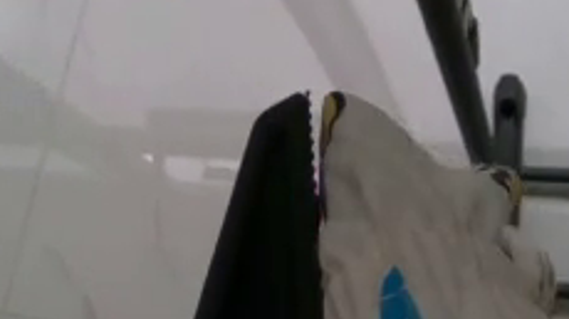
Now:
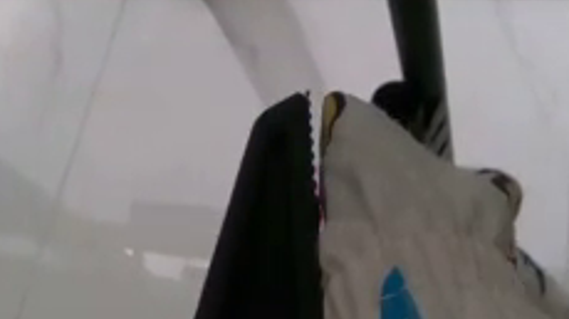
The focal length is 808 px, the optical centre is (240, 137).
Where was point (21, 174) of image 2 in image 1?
[25, 60]
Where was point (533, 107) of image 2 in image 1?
out of view
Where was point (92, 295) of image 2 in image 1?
[105, 174]
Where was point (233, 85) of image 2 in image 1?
out of view
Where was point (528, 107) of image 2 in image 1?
out of view
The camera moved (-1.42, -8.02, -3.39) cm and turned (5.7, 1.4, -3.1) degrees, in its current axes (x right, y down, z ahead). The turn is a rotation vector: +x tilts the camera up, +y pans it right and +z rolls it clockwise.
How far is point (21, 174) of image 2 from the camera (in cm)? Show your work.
Match in image 1: (25, 60)
Lens distortion: small
Corrected for the turn = (25, 60) rotated by (-5.7, -1.4, 3.1) degrees = (7, 128)
Disparity in y = 128 - 174 = -46 px
Pixels from centre = 128 - 137 = -9 px
Depth = (focal length * move down - pixels from centre * move ahead) / disparity = (808 * (-8.02) - (-9) * (-3.39)) / (-46) = (-6480.16 - 30.51) / (-46) = -6510.67 / (-46) = 141.5 cm
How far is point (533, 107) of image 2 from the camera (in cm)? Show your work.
Match in image 1: out of view, so can't triangulate
Depth ≈ 118.9 cm
